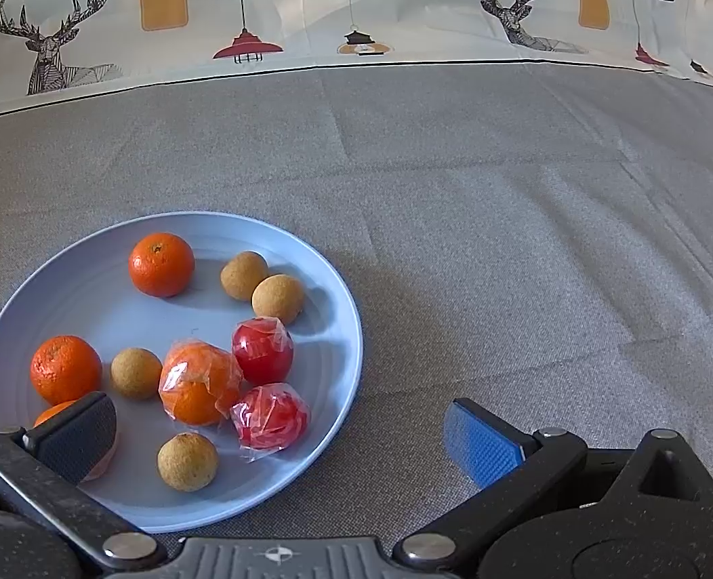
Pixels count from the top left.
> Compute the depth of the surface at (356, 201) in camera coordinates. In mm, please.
~355 millimeters
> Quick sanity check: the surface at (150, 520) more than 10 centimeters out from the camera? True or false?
true
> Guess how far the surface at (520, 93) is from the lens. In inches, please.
~19.5 inches
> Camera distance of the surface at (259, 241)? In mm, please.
~291 millimeters
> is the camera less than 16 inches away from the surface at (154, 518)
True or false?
true
